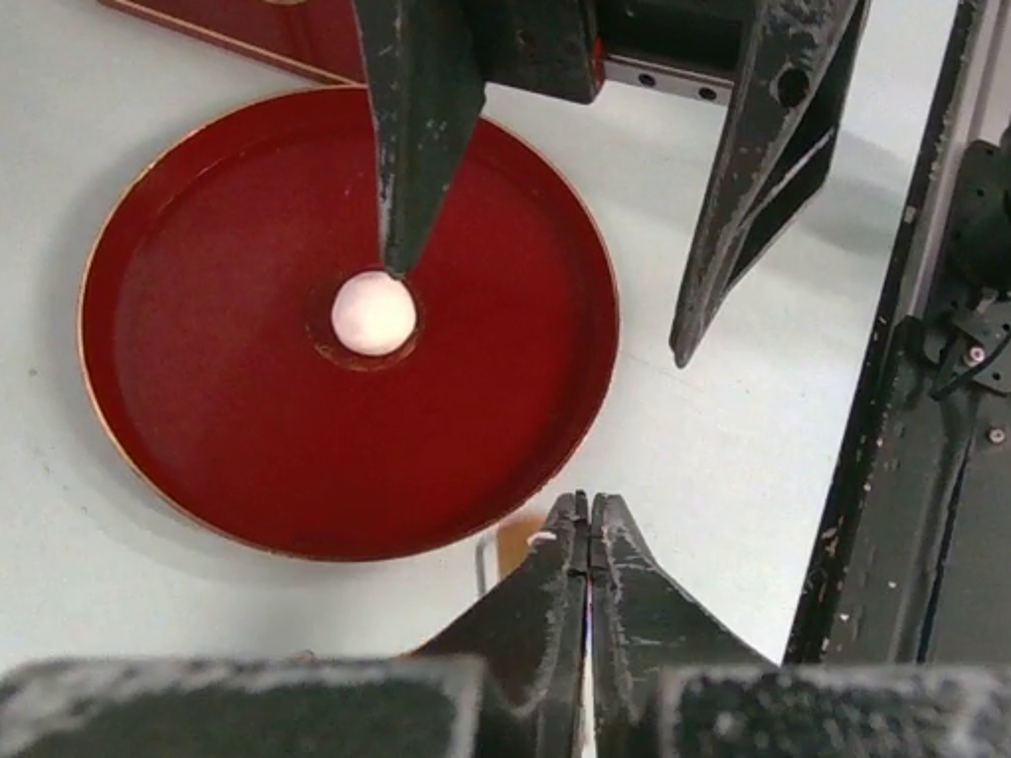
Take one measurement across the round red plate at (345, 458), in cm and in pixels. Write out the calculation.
True size ~ 29.8 cm
Edge pixels: (91, 261), (602, 393)
Size in pixels = sqrt((602 - 91)**2 + (393 - 261)**2) = 528 px
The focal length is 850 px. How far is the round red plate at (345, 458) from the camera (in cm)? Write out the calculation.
Distance from the camera = focal length * true size / size in pixels = 850 * 29.8 / 528 = 48.0 cm
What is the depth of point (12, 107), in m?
0.518
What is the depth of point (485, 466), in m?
0.494
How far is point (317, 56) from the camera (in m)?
0.564
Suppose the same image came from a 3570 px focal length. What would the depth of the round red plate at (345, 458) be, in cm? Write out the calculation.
Distance from the camera = focal length * true size / size in pixels = 3570 * 29.8 / 528 = 201.5 cm
